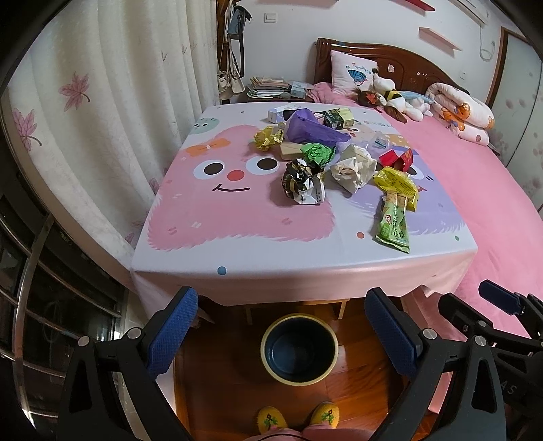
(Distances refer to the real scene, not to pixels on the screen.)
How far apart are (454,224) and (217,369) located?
932 millimetres

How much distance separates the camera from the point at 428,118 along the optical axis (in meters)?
1.185

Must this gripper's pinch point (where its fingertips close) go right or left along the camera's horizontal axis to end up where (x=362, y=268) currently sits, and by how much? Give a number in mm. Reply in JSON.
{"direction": "right", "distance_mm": 122}

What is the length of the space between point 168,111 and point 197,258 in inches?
17.95

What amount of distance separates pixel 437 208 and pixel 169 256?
1.722 feet

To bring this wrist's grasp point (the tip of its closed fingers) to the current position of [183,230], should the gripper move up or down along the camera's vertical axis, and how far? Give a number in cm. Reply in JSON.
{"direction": "up", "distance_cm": 3.6}

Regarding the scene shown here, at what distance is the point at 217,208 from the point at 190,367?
2.458 ft

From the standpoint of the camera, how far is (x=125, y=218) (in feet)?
1.214

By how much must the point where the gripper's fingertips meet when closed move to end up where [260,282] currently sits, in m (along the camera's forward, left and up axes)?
(0.154, 0.026, -0.037)

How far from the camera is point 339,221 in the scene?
12.94 inches

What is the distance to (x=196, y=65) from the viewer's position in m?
0.615

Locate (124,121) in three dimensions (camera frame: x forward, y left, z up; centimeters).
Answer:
(31.0, 33.1, 23.7)

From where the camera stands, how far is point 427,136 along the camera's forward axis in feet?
3.030

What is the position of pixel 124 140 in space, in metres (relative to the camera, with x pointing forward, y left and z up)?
(0.277, 0.282, 0.166)

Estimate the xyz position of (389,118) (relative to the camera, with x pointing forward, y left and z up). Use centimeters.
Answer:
(99.5, -66.4, 67.8)

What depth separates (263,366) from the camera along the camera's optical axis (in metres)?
0.713

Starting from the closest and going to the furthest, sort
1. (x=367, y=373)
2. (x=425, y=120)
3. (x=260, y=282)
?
(x=260, y=282)
(x=367, y=373)
(x=425, y=120)

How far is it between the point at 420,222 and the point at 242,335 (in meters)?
0.771

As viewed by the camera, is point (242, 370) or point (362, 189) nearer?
point (362, 189)

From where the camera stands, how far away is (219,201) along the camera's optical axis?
1.156 feet

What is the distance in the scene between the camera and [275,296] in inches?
12.79

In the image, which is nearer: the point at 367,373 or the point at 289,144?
the point at 289,144

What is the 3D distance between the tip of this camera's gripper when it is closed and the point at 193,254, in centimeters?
20.1

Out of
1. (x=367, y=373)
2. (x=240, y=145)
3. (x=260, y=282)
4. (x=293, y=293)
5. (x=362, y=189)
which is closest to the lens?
(x=260, y=282)

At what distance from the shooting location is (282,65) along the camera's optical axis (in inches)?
49.56

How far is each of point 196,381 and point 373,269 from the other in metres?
0.827
